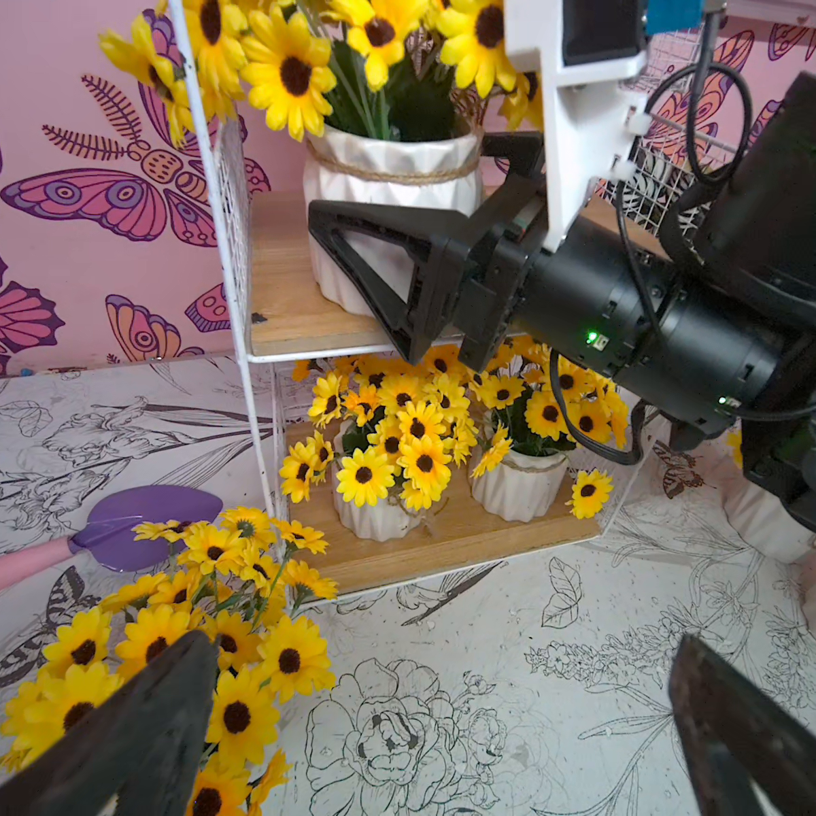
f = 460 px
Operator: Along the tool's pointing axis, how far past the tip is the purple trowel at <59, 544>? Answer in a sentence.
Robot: The approach depth from the fingertips to the purple trowel at <59, 544> is about 219 mm.
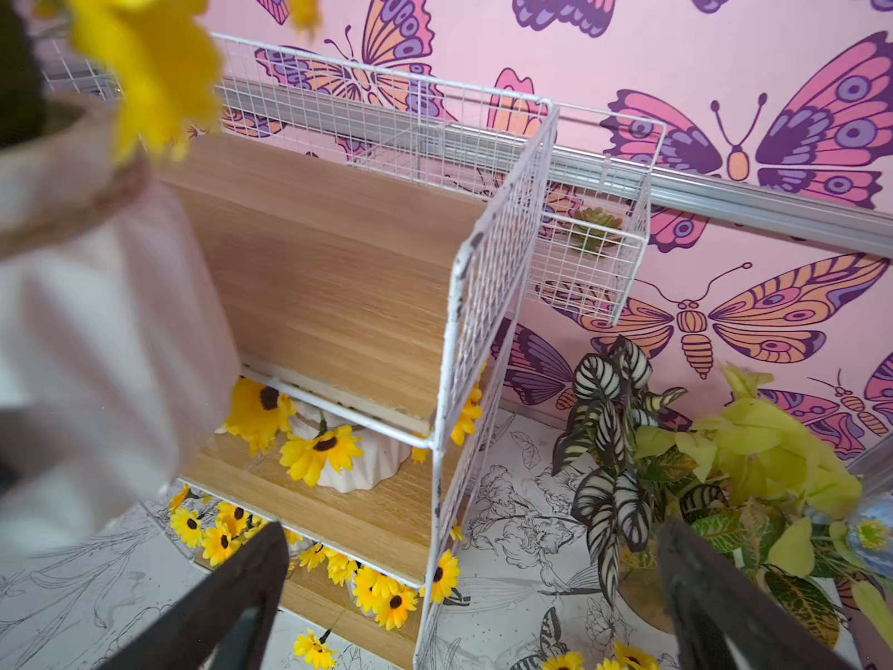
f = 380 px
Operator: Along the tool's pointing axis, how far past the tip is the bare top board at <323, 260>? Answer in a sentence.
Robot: The approach depth from the fingertips to the bare top board at <323, 260> is about 131 mm.
